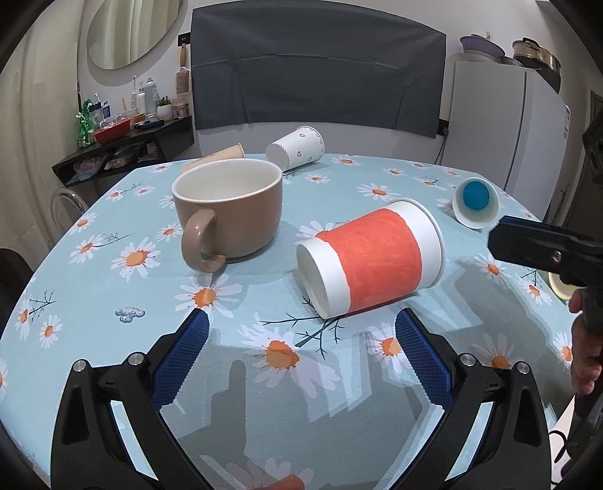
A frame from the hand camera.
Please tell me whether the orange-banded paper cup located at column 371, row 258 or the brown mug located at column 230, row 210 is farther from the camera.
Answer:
the brown mug
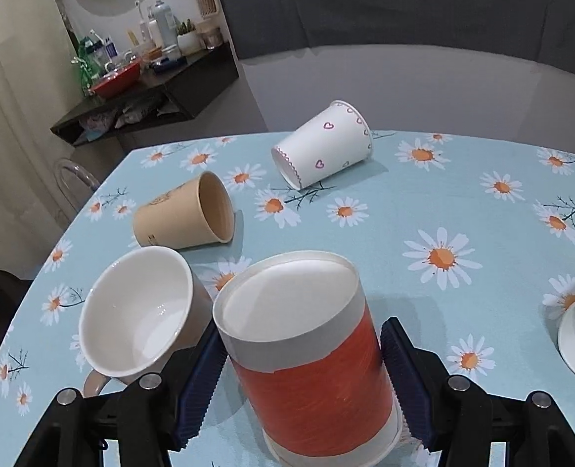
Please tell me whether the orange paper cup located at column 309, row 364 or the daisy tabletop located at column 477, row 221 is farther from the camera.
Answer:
the daisy tabletop
